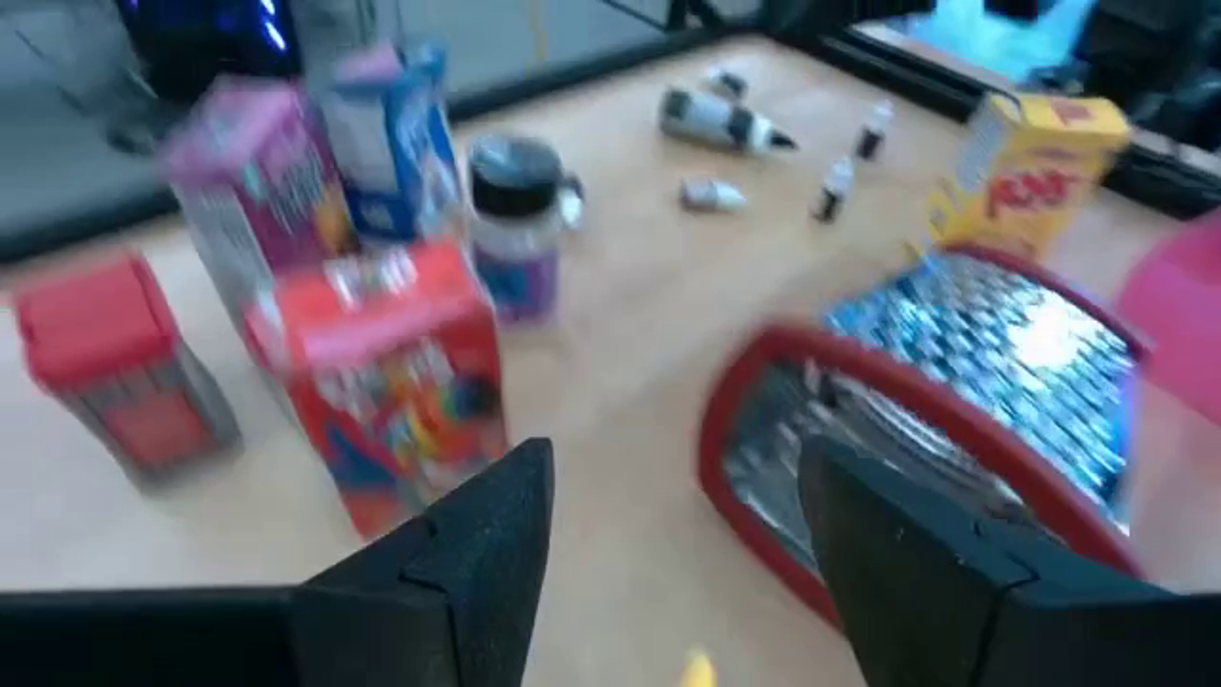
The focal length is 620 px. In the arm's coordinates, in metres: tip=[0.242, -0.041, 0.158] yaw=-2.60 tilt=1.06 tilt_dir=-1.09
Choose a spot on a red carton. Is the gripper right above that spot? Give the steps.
Red carton: pixel (382, 392)
Spot straight below the gripper: (593, 686)
Offset right in the image ~ -0.082 m
Offset up in the image ~ 0.071 m
Image right, in the arm's axes = (cos(yaw), sin(yaw)) = (cos(-2.60), sin(-2.60)) = (-0.857, -0.516)
Image up, in the arm's axes = (-sin(yaw), cos(yaw)) = (0.516, -0.857)
Move = offset right * image right + offset up * image up = -0.082 * (-0.857, -0.516) + 0.071 * (0.516, -0.857) = (0.107, -0.019) m
New position = tip + move = (0.242, -0.041) + (0.107, -0.019) = (0.349, -0.060) m
Length of the move = sqrt(0.107**2 + (-0.019)**2) = 0.109 m
Lined up (within 0.02 m)? 0.109 >= 0.02, so no
